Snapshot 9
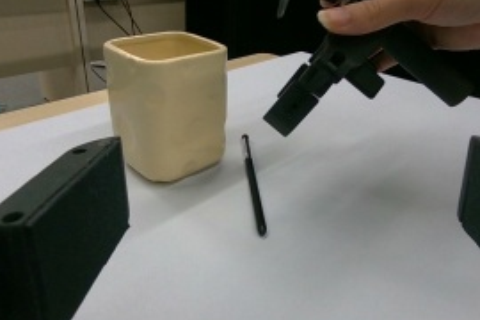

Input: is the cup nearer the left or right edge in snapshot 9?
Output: left
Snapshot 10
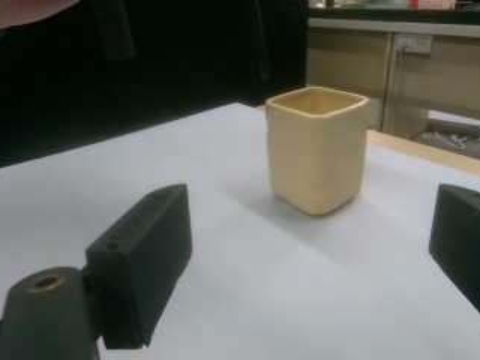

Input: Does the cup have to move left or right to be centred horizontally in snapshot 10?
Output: left
